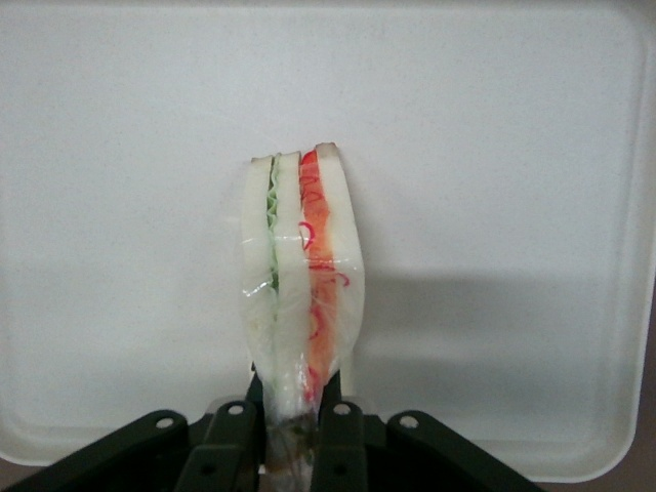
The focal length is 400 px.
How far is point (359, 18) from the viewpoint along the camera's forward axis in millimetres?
204

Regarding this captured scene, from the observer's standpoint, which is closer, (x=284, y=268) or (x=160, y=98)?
(x=284, y=268)

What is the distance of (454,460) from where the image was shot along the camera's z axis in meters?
0.09

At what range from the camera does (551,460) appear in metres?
0.23

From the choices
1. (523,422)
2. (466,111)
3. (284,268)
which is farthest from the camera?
(523,422)

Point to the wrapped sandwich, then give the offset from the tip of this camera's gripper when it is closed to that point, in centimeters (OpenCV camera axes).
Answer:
(297, 278), offset (0.1, -4.4, -3.2)

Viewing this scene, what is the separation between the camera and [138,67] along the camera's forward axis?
0.21 metres

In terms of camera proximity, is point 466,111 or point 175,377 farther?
point 175,377

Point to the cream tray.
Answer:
[123, 155]

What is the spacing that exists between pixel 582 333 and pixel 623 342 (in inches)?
0.90

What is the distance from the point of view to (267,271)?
5.20 inches

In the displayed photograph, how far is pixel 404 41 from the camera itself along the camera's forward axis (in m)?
0.20

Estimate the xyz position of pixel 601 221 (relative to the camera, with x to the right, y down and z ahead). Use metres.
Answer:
(0.147, -0.016, 0.214)

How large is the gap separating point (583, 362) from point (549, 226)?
0.08 metres

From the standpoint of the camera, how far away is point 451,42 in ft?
0.67

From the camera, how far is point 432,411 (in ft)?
0.76

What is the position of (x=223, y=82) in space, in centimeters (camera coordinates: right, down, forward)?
(-5.7, -9.0, 21.0)

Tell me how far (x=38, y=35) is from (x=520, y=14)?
251 mm
